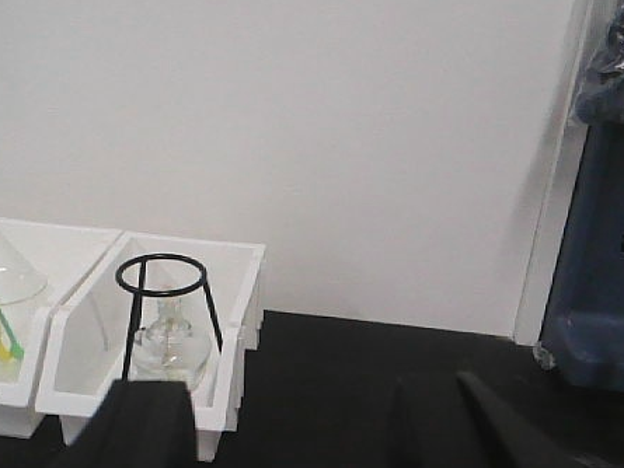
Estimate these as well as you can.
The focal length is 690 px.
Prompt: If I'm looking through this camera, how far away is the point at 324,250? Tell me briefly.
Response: Maybe 0.794m.

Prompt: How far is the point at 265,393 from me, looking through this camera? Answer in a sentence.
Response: I'd estimate 0.677m.

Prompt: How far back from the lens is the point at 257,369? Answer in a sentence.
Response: Its depth is about 0.713m.

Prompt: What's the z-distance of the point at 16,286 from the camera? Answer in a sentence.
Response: I'd estimate 0.739m.

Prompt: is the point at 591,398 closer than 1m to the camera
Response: Yes.

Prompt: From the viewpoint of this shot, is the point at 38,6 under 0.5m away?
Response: No.

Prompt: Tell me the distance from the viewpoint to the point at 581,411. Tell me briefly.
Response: Depth: 0.690m.

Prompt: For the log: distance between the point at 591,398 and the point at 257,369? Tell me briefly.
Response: About 0.338m.

